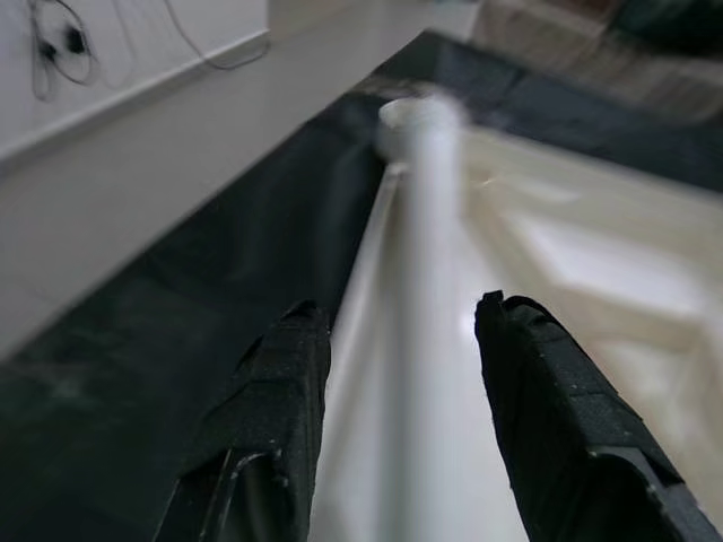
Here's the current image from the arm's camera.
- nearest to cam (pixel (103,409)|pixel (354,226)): pixel (103,409)
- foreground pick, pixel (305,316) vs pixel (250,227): pixel (305,316)
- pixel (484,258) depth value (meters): 0.289
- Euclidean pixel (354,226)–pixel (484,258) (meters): 0.086
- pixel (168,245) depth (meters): 0.269
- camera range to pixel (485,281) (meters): 0.276
